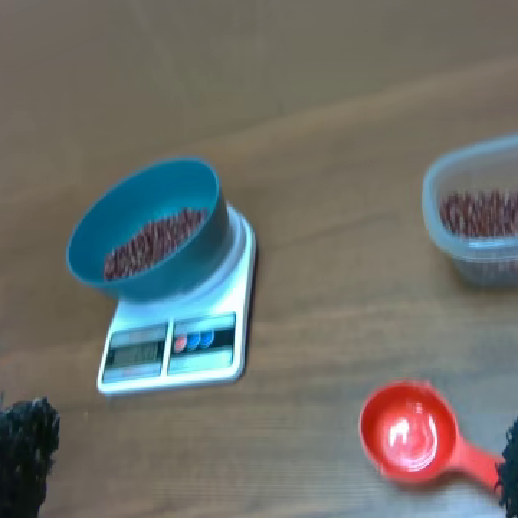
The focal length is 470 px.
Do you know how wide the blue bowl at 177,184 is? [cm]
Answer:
Close to 16.7 centimetres.
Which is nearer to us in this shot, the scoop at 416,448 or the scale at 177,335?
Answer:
It's the scoop.
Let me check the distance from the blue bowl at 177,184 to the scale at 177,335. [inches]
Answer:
It comes to 6.7 inches.
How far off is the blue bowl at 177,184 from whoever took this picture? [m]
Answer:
The depth is 0.518 metres.
